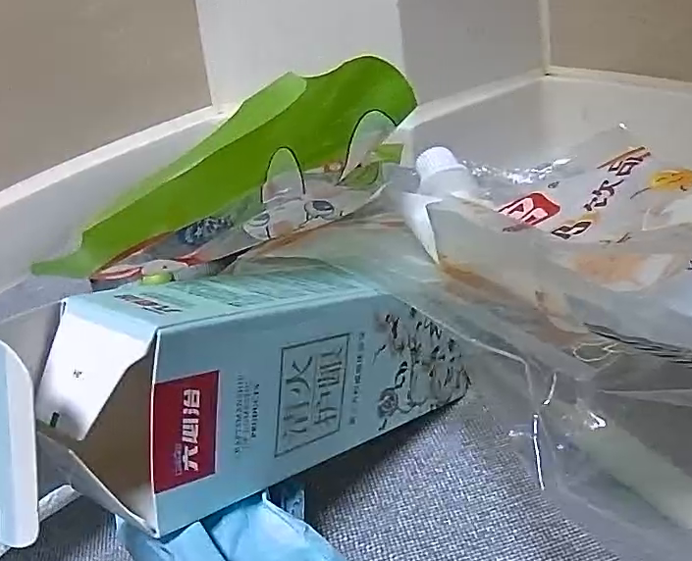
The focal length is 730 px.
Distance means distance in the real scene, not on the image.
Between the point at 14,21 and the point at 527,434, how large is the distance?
12.98 inches

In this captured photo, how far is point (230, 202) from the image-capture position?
195 mm

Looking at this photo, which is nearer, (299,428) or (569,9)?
(299,428)

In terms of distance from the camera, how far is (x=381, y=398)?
192mm

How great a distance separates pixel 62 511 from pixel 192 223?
92 mm

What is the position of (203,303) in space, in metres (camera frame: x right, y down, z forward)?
(-0.029, 0.004, 0.149)

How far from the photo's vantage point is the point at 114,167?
40.1 cm

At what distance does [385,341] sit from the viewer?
0.614 ft

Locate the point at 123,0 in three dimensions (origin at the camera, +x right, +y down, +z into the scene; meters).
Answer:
(-0.130, -0.168, 0.395)

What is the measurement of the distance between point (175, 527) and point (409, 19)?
29.0 centimetres

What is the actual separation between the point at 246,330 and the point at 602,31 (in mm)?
372

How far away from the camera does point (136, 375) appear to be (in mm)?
132

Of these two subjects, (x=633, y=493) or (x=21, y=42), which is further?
(x=21, y=42)

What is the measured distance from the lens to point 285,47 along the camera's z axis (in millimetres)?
404

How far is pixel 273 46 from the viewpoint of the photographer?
1.345ft

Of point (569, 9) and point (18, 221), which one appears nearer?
point (18, 221)

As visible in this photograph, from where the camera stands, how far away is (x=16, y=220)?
0.361 metres

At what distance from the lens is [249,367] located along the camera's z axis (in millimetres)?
151

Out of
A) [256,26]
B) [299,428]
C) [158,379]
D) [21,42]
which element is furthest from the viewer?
[256,26]

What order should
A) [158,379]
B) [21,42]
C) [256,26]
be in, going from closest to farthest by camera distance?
[158,379], [21,42], [256,26]

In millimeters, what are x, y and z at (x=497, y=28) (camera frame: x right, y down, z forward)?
(85, -152, 413)

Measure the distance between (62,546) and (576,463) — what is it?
5.69 inches
